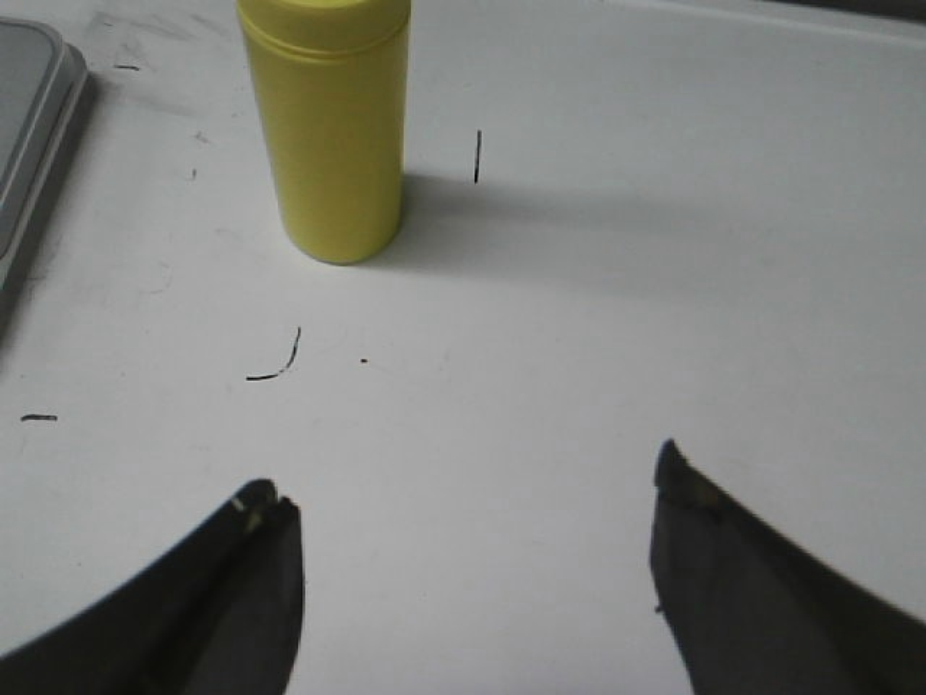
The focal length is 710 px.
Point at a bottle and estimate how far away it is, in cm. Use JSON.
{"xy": [329, 58], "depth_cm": 25.3}
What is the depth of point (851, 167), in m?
0.45
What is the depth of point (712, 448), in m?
0.35
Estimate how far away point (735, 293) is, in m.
0.40
